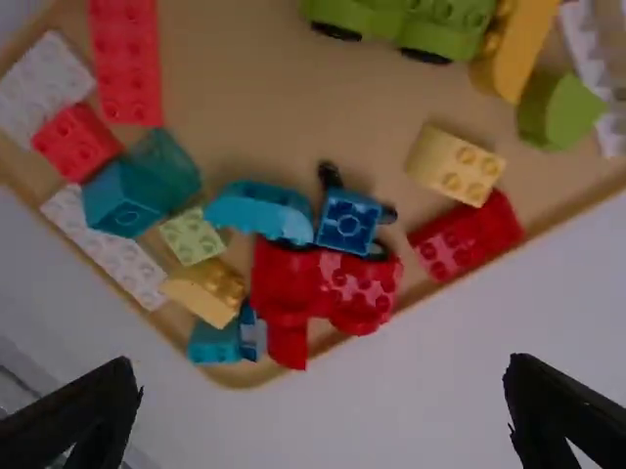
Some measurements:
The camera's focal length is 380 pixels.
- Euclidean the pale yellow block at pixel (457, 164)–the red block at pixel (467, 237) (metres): 0.047
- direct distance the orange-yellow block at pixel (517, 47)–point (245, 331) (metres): 0.236
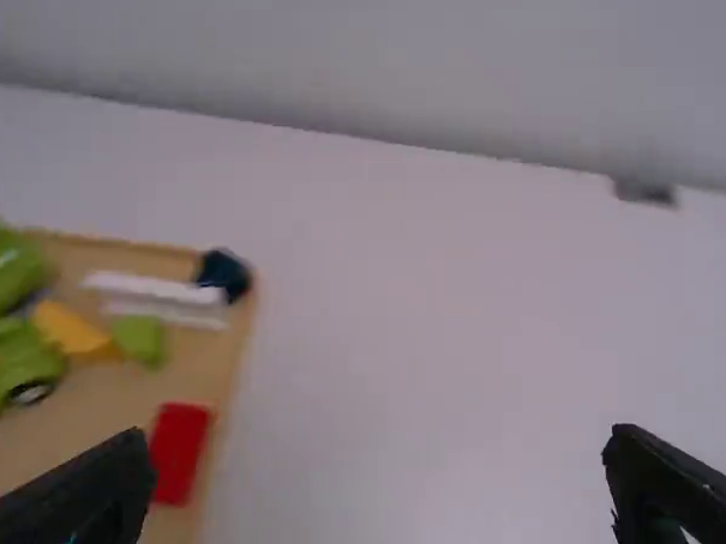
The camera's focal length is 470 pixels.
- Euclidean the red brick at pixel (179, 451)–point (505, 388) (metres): 0.243
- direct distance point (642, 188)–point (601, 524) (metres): 0.332
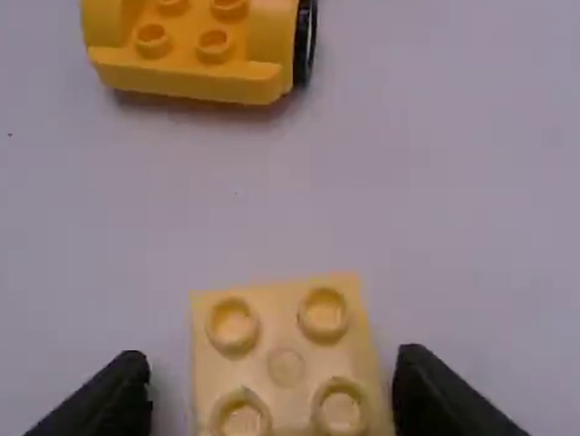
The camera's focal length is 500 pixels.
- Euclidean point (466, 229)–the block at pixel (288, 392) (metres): 0.062
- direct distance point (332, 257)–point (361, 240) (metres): 0.009
